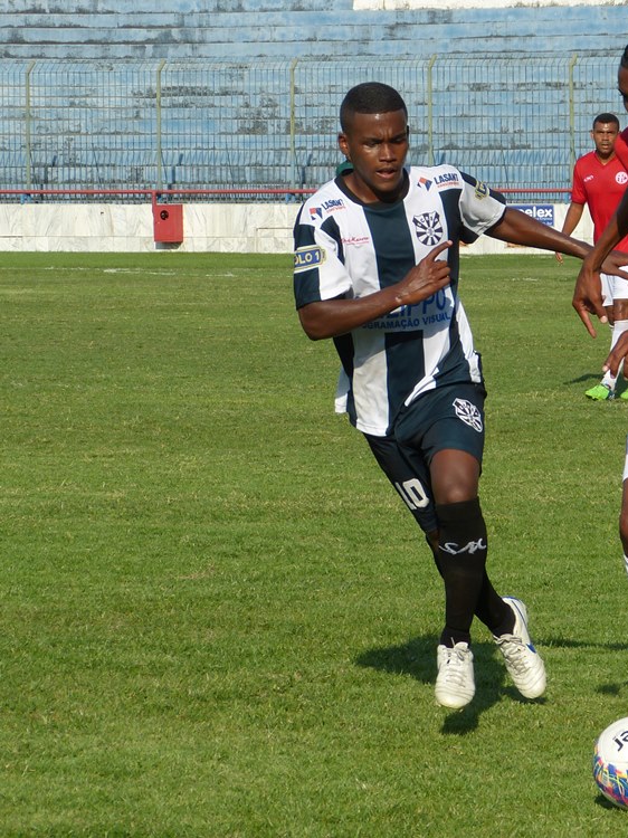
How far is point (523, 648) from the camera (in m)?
13.550
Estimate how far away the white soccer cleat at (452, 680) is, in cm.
1295.0
